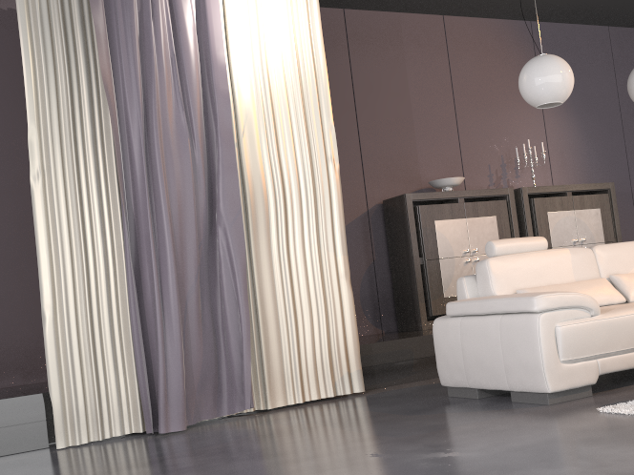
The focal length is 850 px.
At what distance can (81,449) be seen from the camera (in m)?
4.46

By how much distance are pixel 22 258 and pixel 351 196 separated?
2.55 metres

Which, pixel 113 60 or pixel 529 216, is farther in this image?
pixel 529 216

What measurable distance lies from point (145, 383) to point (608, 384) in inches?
98.5

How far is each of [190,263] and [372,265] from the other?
2.32 meters

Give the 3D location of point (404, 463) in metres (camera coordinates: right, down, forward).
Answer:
(0.32, 0.83, 3.08)

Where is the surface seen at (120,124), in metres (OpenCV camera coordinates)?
(-1.10, -0.64, 4.81)

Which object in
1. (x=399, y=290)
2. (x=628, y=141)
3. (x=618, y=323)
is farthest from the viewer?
(x=628, y=141)

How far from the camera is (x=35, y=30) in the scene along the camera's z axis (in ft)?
15.6

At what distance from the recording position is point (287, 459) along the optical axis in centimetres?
345

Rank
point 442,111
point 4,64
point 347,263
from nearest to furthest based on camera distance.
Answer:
point 347,263 < point 4,64 < point 442,111

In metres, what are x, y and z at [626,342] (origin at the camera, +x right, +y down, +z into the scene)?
(1.56, 0.53, 4.20)

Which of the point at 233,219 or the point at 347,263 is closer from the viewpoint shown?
the point at 233,219

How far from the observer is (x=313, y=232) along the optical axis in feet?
17.6

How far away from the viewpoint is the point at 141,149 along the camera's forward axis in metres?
4.78

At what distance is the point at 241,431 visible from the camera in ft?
14.4

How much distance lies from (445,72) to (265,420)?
3.90 meters

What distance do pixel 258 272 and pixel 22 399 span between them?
149cm

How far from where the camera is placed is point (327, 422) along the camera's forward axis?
4.35m

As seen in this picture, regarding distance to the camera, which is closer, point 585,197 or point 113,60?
point 113,60

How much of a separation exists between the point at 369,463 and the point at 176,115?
8.34 feet

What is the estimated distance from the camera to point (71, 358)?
463cm

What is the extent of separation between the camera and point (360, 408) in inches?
185
